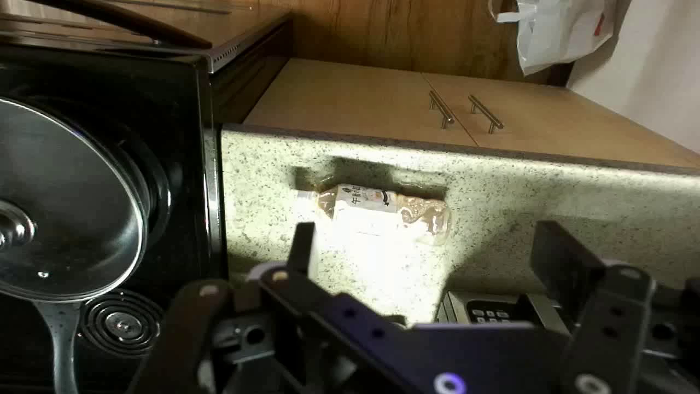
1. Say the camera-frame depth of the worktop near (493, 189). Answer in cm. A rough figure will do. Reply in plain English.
Looking through the camera, the worktop near (493, 189) is about 59cm away.
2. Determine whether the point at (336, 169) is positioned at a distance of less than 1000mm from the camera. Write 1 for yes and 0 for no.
1
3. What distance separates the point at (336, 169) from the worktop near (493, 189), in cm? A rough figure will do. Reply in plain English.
The direct distance between the point at (336, 169) and the worktop near (493, 189) works out to 23cm.
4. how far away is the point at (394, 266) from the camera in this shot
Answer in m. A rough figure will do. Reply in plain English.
In camera coordinates, the point at (394, 266) has a depth of 0.65m.
